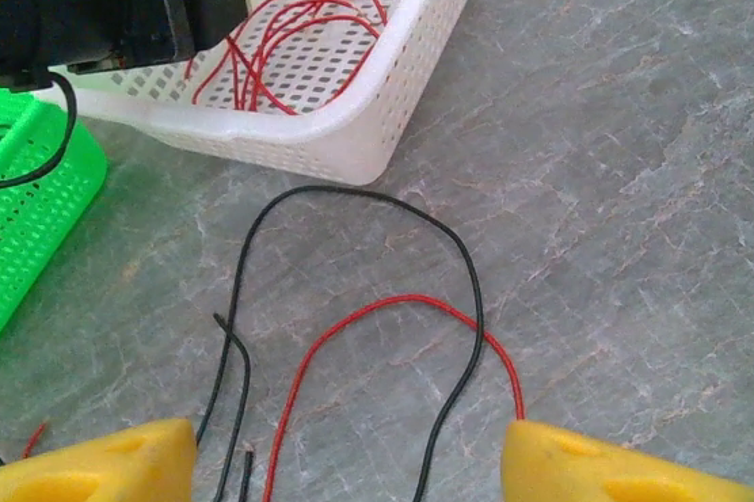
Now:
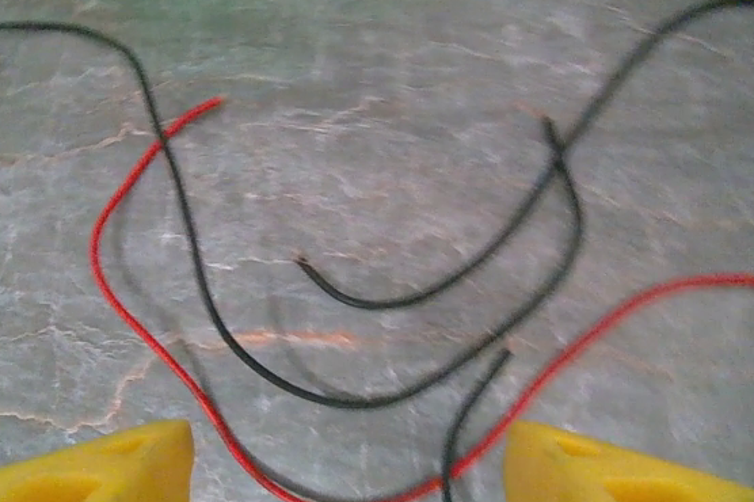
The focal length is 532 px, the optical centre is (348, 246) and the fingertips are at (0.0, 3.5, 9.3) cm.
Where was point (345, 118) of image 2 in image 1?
[117, 386]
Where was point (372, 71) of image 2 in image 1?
[122, 351]
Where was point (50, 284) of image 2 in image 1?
out of view
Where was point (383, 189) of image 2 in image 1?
[149, 410]
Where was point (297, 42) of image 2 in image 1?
[80, 362]
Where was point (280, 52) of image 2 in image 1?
[72, 374]
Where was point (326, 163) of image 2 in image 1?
[115, 417]
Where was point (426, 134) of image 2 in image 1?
[162, 364]
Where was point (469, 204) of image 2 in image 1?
[197, 384]
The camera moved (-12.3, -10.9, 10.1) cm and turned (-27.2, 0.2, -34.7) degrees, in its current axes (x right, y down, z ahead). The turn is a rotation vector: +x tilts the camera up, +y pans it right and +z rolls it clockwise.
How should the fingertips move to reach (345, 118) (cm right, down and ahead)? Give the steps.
In image 1: (117, 386)
Lens distortion: small
Corrected for the turn = (117, 386) rotated by (27.2, -0.2, 34.7) degrees = (140, -24)
Shift in x = 140 - 345 = -205 px
Pixels from centre = 140 - 348 = -208 px
Depth = (focal length * move right - pixels from centre * move ahead) / shift = (532 * (-12.3) - (-208) * 10.1) / (-205) = (-6543.6 - (-2100.8)) / (-205) = -4442.8 / (-205) = 21.7 cm
Right of the camera = (x - centre x) * depth / focal length = (345 - 348) * 21.7 / 532 = -0.1 cm
Down from the camera = (y - centre y) * depth / focal length = (118 - 246) * 21.7 / 532 = -5.2 cm
Offset = (right, down, depth) - fingertips = (-0.1, -5.2, 21.7) - (0.0, 3.5, 9.3) = (-0.1, -8.7, 12.4) cm
Would the fingertips close on that exact spot? no
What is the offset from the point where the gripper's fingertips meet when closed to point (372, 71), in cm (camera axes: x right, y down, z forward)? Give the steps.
In image 1: (122, 351)
Lens distortion: small
Corrected for the turn = (122, 351) rotated by (27.2, -0.2, 34.7) degrees = (159, -56)
Shift in x = 159 - 372 = -213 px
Pixels from centre = 159 - 348 = -189 px
Depth = (focal length * move right - pixels from centre * move ahead) / shift = (532 * (-12.3) - (-189) * 10.1) / (-213) = (-6543.6 - (-1908.9)) / (-213) = -4634.7 / (-213) = 21.8 cm
Right of the camera = (x - centre x) * depth / focal length = (372 - 348) * 21.8 / 532 = 1.0 cm
Down from the camera = (y - centre y) * depth / focal length = (71 - 246) * 21.8 / 532 = -7.2 cm
Offset = (right, down, depth) - fingertips = (1.0, -7.2, 21.8) - (0.0, 3.5, 9.3) = (1.0, -10.7, 12.5) cm
Would the fingertips close on that exact spot? no
